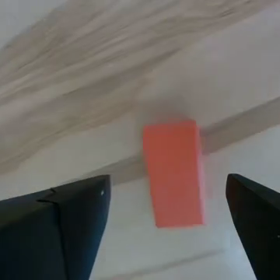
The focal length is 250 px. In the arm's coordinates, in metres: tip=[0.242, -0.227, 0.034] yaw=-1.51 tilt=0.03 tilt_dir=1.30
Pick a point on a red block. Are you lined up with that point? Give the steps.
Red block: at (173, 172)
Spot straight below the gripper: (166, 159)
Error right in the picture ≈ 0.005 m
Error up in the picture ≈ -0.008 m
Picture right, in the arm's axes = (cos(yaw), sin(yaw)) = (cos(-1.51), sin(-1.51)) = (0.061, -0.998)
Picture up, in the arm's axes = (-sin(yaw), cos(yaw)) = (0.998, 0.061)
Move = error right × picture right + error up × picture up = 0.005 × (0.061, -0.998) + (-0.008) × (0.998, 0.061) = (-0.008, -0.005) m
Goal = tip + move = (0.242, -0.227) + (-0.008, -0.005) = (0.234, -0.232) m
Length of the move = √((-0.008)² + (-0.005)²) = 0.009 m
Lined up (within 0.02 m)? 0.009 < 0.02, so yes
